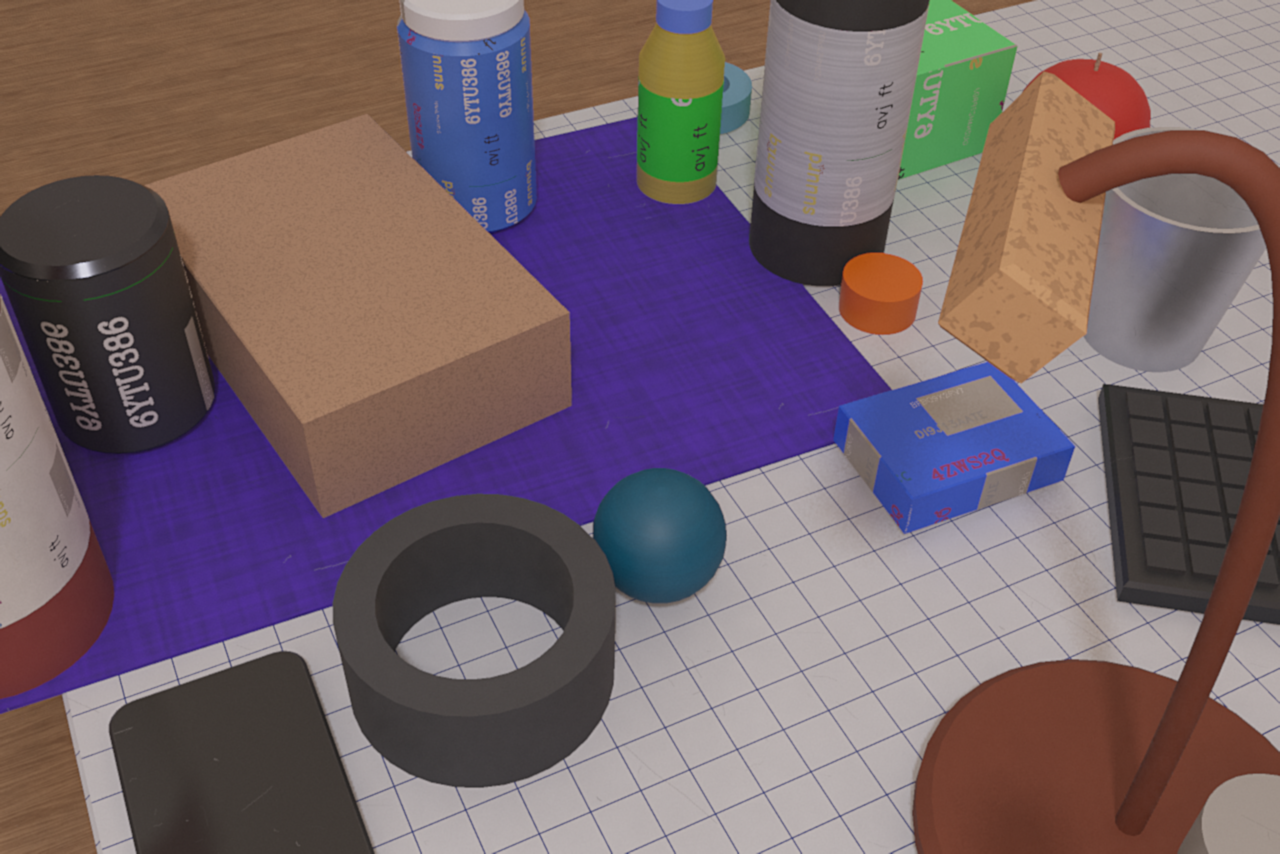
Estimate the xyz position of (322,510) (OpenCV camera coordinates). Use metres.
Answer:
(-0.141, 0.037, 0.603)

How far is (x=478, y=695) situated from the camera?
1.599 feet

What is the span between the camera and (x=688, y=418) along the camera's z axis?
0.66 meters

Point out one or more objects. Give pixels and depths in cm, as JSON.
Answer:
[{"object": "can", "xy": [106, 312], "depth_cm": 57.4}, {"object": "box", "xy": [951, 445], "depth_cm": 61.4}]

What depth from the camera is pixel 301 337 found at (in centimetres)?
60.4

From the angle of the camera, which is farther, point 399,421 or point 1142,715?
point 399,421

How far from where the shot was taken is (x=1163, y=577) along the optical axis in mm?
577

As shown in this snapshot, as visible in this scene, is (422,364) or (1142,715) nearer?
(1142,715)

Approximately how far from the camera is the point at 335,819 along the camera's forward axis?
1.624ft

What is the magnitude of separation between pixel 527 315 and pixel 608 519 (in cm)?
11.7

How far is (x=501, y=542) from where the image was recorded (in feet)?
1.82

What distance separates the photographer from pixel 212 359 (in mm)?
678

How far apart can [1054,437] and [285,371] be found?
0.35 m

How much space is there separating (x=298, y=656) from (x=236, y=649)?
0.03m

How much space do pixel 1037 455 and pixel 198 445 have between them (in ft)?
1.27

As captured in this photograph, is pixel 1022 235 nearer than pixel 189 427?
Yes

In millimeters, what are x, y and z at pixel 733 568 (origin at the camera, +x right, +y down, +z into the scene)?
(41, 62, 594)

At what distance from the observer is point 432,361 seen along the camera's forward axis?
594 millimetres
